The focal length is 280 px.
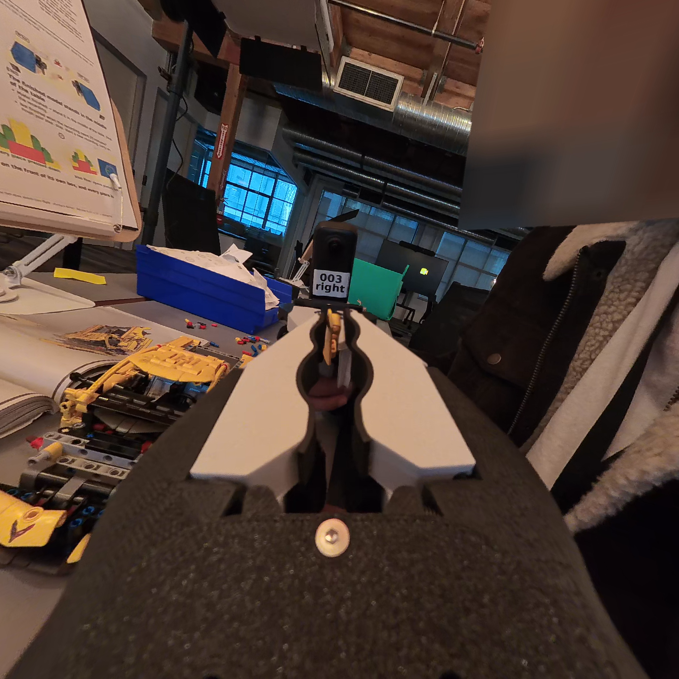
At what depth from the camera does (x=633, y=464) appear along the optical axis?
161mm

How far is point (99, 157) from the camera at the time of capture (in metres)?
0.43

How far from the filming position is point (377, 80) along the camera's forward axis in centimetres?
297.9

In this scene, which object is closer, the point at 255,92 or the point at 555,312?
the point at 555,312

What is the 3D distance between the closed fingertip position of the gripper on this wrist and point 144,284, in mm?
608

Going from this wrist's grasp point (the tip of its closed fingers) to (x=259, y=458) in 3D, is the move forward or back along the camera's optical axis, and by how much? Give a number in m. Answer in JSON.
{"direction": "back", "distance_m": 0.086}

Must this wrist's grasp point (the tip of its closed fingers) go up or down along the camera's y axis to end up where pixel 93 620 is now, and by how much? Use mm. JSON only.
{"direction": "down", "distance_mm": 57}

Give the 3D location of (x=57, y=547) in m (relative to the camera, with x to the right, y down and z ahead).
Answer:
(-0.151, 0.112, 0.153)

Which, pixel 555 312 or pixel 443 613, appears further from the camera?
pixel 555 312

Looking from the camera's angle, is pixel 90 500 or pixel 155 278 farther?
pixel 155 278

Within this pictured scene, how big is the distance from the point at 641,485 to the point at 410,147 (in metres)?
5.82

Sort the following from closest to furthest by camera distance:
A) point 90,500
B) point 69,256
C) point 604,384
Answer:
point 90,500 < point 604,384 < point 69,256

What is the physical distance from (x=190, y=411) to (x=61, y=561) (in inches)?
6.26

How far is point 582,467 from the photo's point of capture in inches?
8.11

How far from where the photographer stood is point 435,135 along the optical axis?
3260 mm

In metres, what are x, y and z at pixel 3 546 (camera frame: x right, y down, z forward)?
(-0.173, 0.107, 0.147)

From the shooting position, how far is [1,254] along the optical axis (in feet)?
8.05

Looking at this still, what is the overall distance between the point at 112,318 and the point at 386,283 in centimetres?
124.8

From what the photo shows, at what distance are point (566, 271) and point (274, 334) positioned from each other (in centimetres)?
53.8

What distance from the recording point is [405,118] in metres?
3.15

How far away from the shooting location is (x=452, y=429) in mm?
74

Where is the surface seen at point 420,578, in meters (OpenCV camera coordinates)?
(0.013, 0.038, 0.045)

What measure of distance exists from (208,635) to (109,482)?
0.668 ft

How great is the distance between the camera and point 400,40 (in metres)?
3.14

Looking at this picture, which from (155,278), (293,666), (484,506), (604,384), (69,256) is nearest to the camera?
(293,666)

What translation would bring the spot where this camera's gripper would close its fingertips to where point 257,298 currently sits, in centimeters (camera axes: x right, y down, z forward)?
(-16.4, -6.8, 41.7)

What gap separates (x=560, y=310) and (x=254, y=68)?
94.9 centimetres
